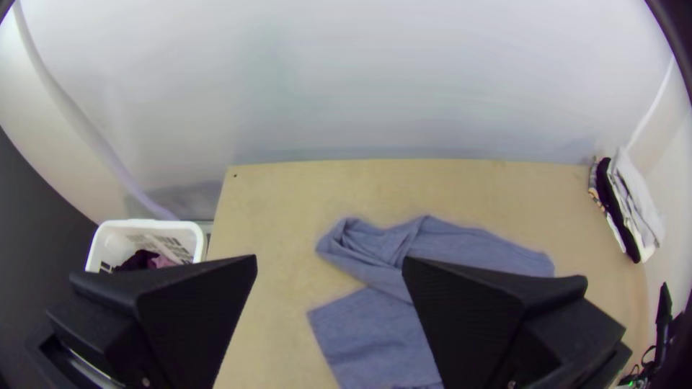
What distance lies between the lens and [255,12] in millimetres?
296

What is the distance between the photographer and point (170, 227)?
44.9cm

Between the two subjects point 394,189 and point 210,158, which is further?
point 210,158

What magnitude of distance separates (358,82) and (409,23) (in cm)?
15.2

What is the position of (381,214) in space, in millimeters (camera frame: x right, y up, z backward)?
(91, -26, -421)

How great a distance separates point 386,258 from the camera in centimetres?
35.8

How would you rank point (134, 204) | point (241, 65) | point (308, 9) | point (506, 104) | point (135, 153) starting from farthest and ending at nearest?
point (134, 204), point (135, 153), point (506, 104), point (241, 65), point (308, 9)

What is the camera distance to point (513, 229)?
1.241 feet

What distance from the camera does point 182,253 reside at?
539 millimetres

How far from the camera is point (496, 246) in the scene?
0.359 meters

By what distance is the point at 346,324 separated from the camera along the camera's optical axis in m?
0.327

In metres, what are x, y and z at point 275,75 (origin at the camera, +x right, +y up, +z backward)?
(-0.097, 0.227, -0.408)

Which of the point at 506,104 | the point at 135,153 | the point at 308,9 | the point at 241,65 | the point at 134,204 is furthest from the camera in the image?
the point at 134,204

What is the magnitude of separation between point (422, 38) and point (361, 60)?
11.8cm

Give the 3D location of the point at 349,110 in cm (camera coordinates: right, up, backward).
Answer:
(4.2, 18.1, -48.4)

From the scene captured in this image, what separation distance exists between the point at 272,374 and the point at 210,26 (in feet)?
1.814

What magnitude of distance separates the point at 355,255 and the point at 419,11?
405mm

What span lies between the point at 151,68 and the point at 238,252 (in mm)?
394

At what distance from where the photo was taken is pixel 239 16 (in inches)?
11.68

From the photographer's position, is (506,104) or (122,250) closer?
(506,104)

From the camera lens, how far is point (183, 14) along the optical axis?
26.7 centimetres

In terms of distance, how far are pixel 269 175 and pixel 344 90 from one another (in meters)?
0.224

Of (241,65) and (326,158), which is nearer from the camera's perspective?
(241,65)
